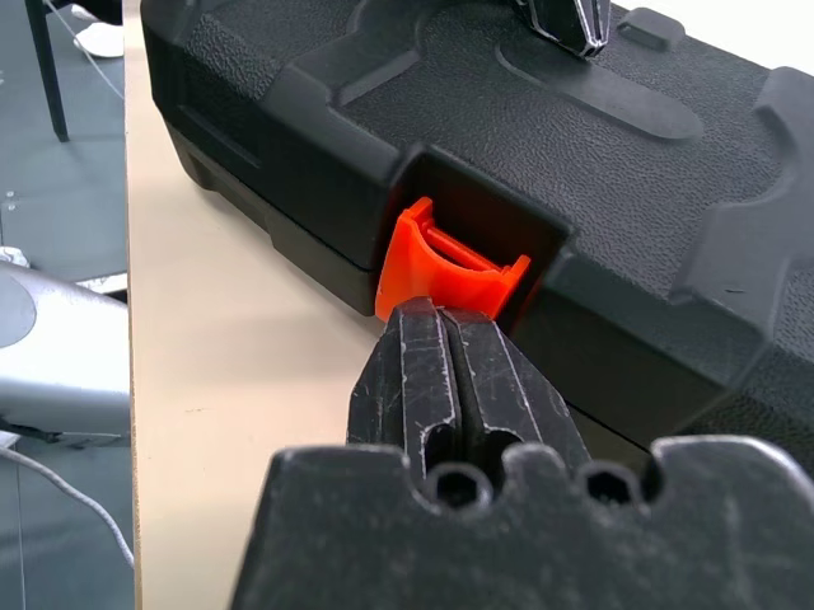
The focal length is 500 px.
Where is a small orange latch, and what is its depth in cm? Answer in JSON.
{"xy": [448, 270], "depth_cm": 10.5}
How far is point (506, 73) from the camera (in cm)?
13.4
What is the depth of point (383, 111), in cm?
11.6
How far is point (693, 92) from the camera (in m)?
0.145
